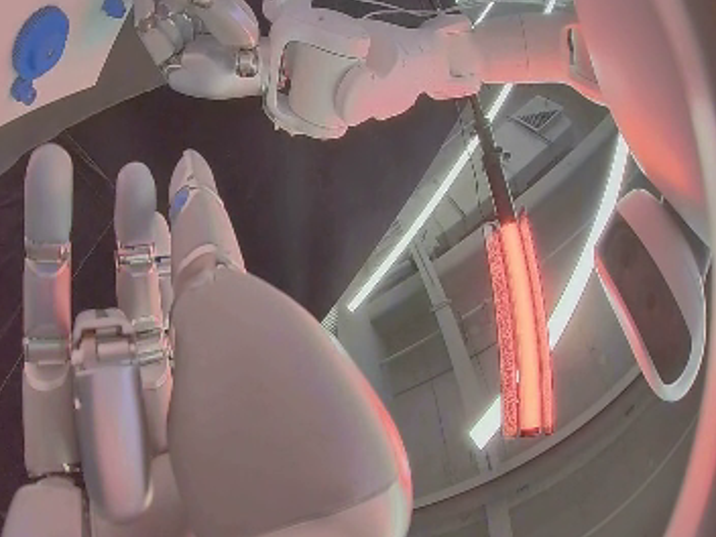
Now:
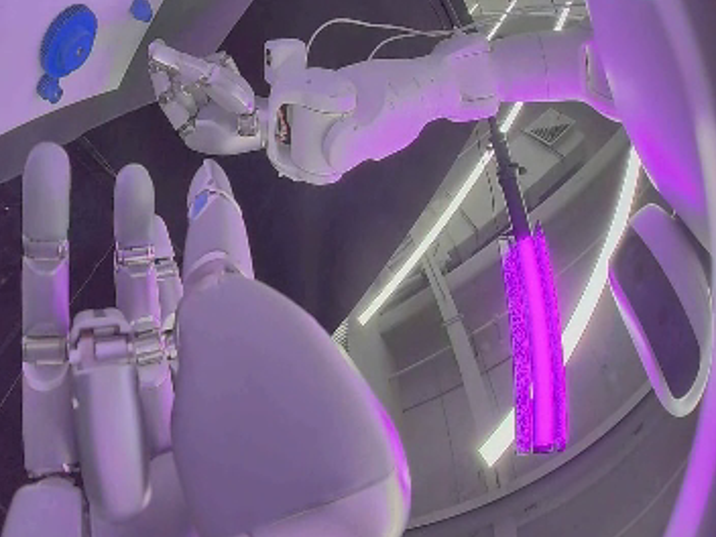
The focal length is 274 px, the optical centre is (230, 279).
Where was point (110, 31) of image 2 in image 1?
[83, 30]
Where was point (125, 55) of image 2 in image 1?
[99, 53]
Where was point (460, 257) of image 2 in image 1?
[448, 242]
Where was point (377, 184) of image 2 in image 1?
[362, 171]
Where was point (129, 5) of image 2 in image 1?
[101, 3]
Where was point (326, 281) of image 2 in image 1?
[313, 270]
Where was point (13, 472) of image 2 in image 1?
[7, 474]
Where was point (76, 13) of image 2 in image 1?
[46, 15]
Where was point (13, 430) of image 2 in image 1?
[4, 431]
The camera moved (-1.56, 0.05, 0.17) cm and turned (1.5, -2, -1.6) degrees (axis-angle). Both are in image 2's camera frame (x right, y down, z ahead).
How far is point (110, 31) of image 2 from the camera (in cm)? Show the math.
In image 1: (83, 30)
Lens distortion: too large to triangulate
Estimated depth ≈ 24.4 cm
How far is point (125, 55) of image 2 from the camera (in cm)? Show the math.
In image 1: (99, 53)
Lens distortion: too large to triangulate
Estimated depth ≈ 31.2 cm
